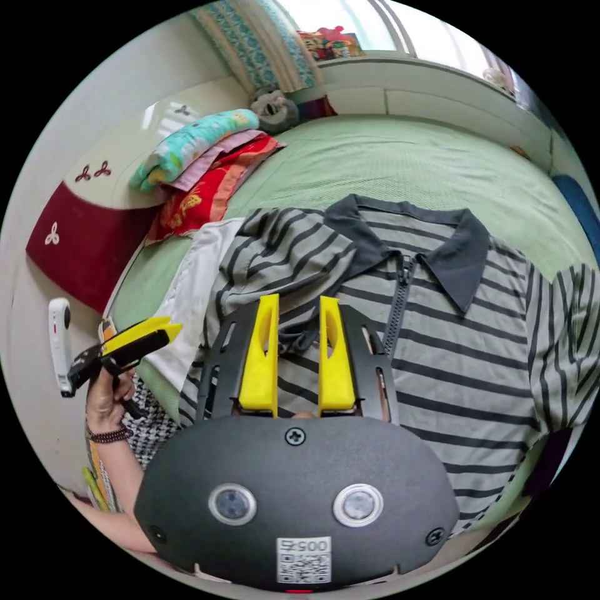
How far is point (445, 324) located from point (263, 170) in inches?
27.38

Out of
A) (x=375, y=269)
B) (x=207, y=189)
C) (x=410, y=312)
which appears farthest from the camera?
(x=207, y=189)

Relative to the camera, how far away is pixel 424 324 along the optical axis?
17.5 cm

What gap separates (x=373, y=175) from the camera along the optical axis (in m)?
0.313

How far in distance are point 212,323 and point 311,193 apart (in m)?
0.332

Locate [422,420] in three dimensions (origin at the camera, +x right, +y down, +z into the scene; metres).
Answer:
(0.130, 0.123, 0.136)

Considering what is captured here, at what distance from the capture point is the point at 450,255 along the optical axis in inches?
7.55

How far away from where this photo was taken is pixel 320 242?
248 millimetres

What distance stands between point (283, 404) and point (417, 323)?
184 millimetres

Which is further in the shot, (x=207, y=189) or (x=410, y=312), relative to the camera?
(x=207, y=189)

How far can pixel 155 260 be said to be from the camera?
1.585 feet

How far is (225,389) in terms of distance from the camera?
0.063 meters

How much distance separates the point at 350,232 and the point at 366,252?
0.150 feet

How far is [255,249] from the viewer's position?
0.271 m

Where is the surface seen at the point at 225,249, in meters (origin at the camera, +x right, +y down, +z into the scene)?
(-0.153, -0.115, 0.327)

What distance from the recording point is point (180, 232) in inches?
18.62

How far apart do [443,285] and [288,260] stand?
0.718 feet

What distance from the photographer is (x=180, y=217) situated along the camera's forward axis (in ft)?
1.480

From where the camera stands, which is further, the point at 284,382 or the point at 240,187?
the point at 240,187

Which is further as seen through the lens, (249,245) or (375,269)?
(249,245)

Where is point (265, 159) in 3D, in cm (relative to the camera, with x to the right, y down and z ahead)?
(-14.5, -60.3, 56.2)

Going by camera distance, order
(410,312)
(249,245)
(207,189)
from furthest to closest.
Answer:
(207,189) > (249,245) > (410,312)

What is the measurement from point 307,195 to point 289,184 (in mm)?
117
